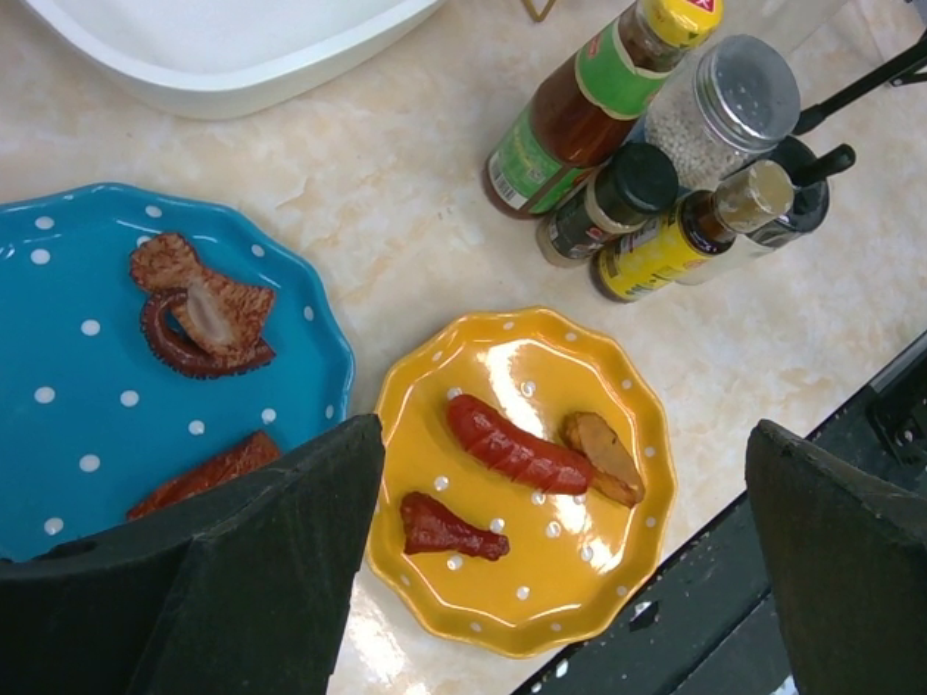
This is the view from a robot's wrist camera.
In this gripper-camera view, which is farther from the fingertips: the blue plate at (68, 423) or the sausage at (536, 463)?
The blue plate.
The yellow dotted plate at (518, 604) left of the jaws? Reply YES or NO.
YES.
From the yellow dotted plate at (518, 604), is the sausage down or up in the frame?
Up.
